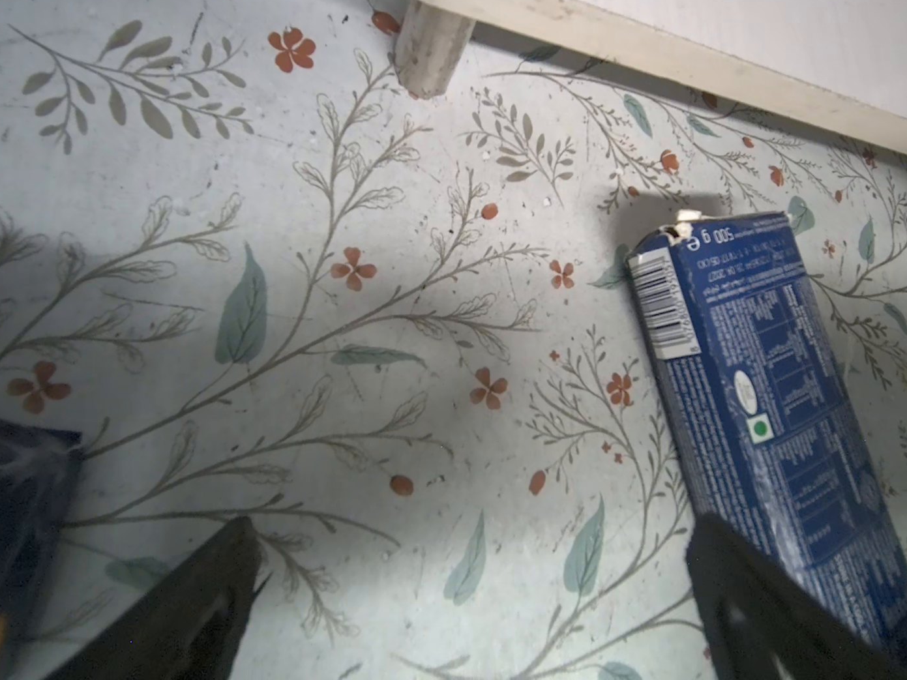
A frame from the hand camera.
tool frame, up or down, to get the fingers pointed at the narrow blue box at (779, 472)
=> down
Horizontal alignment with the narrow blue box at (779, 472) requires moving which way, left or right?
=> right
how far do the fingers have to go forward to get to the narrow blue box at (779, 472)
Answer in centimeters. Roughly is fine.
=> 5 centimetres
